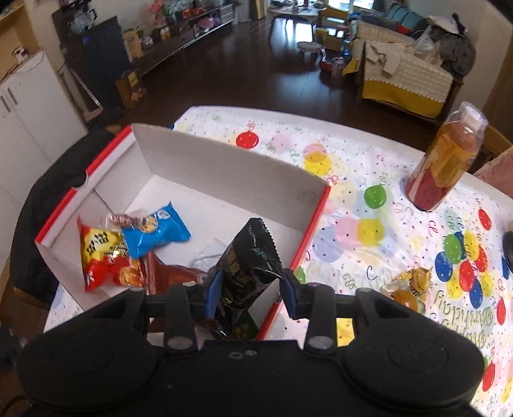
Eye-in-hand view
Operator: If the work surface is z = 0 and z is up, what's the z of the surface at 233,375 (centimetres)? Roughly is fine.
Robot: 22 cm.
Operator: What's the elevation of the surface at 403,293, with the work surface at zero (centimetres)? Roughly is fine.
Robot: 3 cm.
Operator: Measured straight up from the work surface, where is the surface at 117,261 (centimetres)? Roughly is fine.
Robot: 5 cm.
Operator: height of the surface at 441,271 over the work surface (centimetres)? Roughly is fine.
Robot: 0 cm.
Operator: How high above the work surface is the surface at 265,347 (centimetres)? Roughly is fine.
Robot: 22 cm.
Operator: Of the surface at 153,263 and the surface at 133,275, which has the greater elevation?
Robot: The surface at 153,263.
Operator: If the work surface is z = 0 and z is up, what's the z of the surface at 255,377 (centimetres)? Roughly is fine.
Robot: 22 cm.
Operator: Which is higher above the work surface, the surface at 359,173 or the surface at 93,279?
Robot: The surface at 93,279.
